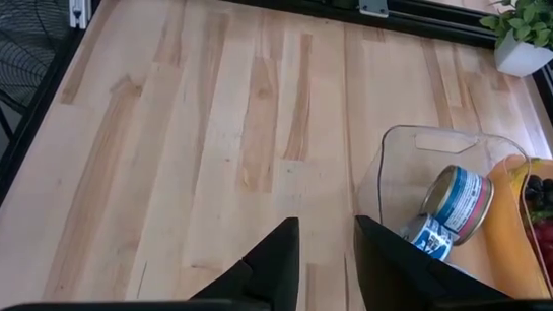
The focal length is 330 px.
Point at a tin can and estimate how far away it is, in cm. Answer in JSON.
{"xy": [460, 194], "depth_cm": 33.9}
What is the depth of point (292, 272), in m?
0.082
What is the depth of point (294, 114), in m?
0.452
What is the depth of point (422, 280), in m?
0.065
